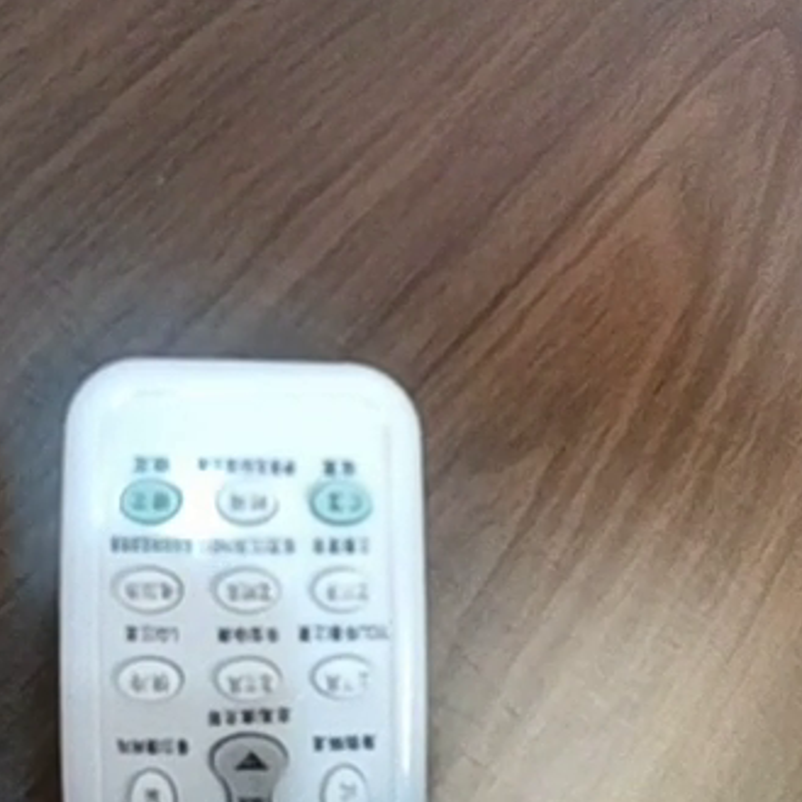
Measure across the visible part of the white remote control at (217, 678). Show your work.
True size ≈ 4.8 cm
Edges: (62, 678), (425, 678)
Size in pixels = 425 - 62 = 363 px
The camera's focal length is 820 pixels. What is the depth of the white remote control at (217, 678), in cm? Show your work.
Distance = focal length × true size / size in pixels = 820 × 4.8 / 363 = 10.8 cm
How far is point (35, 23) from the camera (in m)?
0.140
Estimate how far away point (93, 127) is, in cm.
13.7
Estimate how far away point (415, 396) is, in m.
0.135
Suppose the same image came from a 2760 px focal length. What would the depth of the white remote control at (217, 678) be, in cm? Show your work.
Distance = focal length × true size / size in pixels = 2760 × 4.8 / 363 = 36.5 cm
